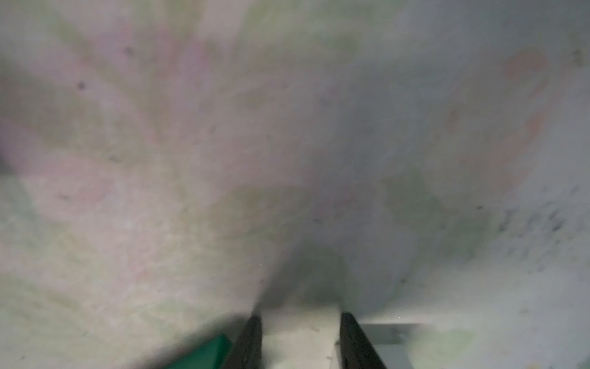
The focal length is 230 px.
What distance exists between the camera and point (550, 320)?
0.107 metres

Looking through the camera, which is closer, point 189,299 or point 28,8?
point 28,8

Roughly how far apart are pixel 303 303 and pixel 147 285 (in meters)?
0.059

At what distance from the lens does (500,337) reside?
0.356ft

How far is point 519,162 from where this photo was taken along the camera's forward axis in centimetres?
8.0

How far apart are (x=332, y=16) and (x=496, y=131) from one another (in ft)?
0.205

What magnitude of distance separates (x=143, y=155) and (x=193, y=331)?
0.068 m

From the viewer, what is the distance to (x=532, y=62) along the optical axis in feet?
0.229

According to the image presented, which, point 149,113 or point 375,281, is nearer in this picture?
point 149,113

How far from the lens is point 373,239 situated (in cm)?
8.6

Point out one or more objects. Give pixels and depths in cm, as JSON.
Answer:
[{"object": "table", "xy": [140, 192], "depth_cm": 7.4}, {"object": "white brick", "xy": [297, 357], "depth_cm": 10.3}]

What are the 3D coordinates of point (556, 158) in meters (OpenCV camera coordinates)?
(0.090, -0.008, 0.081)

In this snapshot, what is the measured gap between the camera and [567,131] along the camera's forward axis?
0.078m

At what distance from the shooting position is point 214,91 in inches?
2.61

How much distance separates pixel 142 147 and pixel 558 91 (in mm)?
129

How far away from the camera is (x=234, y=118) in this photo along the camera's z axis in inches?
2.72

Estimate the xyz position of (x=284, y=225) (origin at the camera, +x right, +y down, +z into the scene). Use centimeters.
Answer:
(-0.4, 1.4, 8.1)
